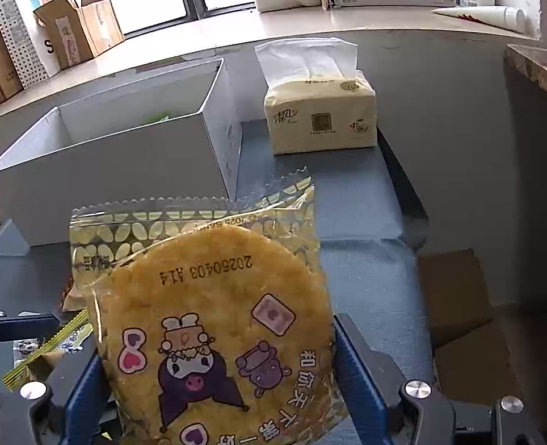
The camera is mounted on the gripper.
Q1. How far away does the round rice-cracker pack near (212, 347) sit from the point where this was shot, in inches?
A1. The depth is 3.6 inches.

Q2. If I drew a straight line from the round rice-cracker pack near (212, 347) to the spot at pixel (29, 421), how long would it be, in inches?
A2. That's roughly 2.1 inches.

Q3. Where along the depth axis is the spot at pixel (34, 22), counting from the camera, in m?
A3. Looks like 0.677 metres.

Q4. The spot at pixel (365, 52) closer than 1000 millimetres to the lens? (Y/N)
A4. Y

